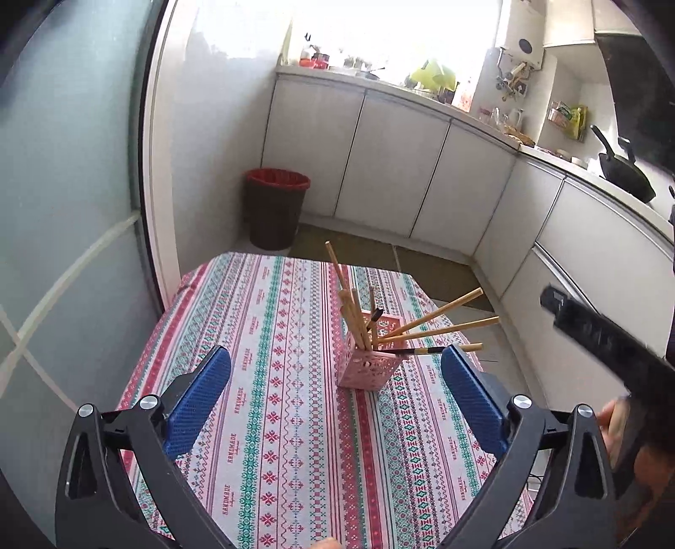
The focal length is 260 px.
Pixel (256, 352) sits 0.38 m from the camera.
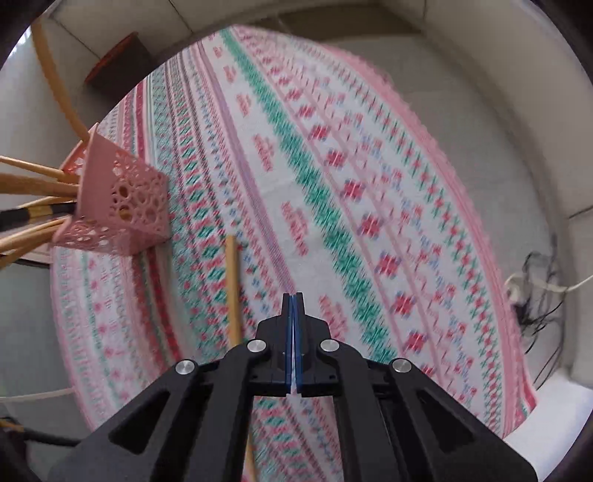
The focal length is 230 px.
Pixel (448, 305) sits 0.12 m from the camera.
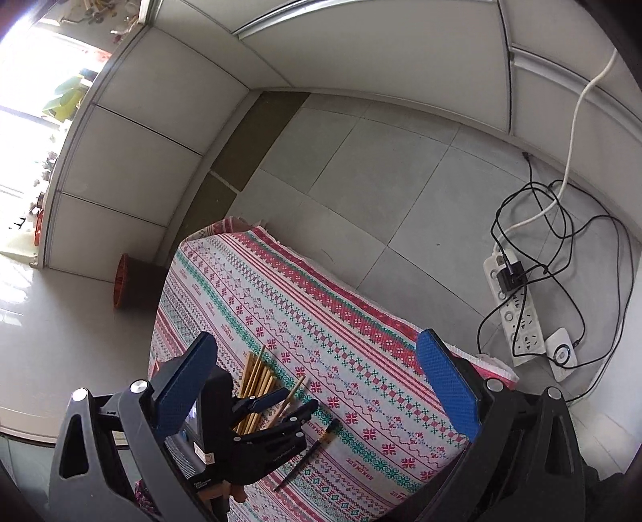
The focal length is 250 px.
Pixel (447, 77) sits 0.30 m from the camera.
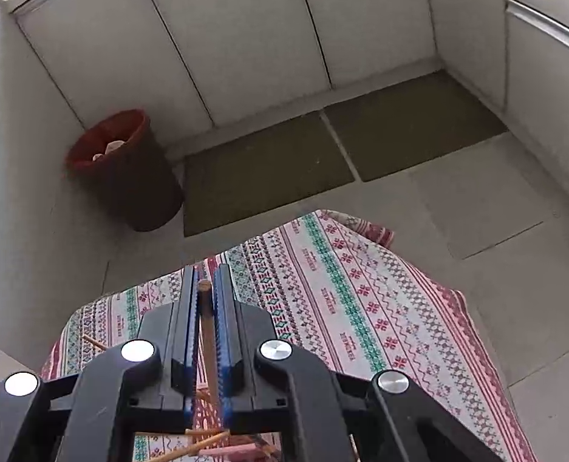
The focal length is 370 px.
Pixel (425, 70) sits 1.15 m from the camera.
